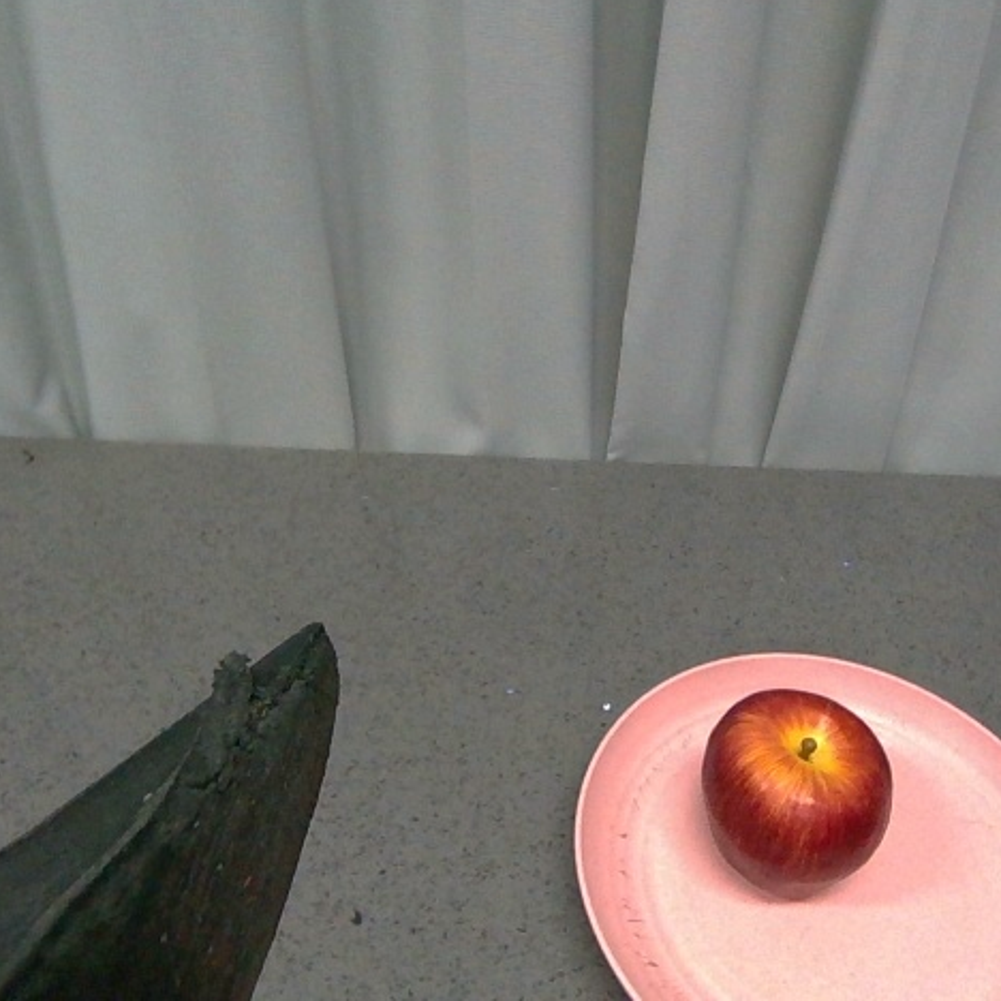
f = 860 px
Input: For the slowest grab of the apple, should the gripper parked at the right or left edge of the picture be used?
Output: left
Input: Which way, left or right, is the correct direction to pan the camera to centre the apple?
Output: right
